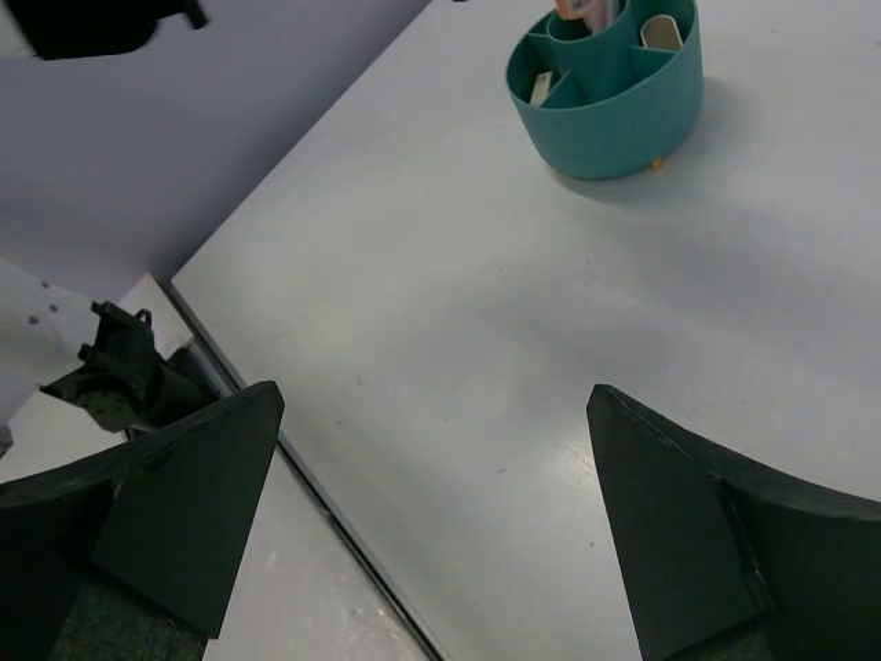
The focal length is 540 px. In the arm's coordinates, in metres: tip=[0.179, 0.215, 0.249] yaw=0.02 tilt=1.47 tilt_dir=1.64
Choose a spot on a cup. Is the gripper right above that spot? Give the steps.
Cup: pixel (613, 131)
Where the gripper would land: (622, 552)
Offset right in the image: about 0.056 m
Offset up in the image: about 0.279 m
Image right, in the arm's axes = (cos(yaw), sin(yaw)) = (cos(0.02), sin(0.02)) = (1.000, 0.020)
Image up, in the arm's axes = (-sin(yaw), cos(yaw)) = (-0.020, 1.000)
Move = offset right * image right + offset up * image up = 0.056 * (1.000, 0.020) + 0.279 * (-0.020, 1.000) = (0.050, 0.280) m
Target = tip + move = (0.179, 0.215) + (0.050, 0.280) = (0.229, 0.495) m
Distance to move = sqrt(0.050^2 + 0.280^2) = 0.284 m
Lined up (within 0.02 m)? 0.284 >= 0.02, so no
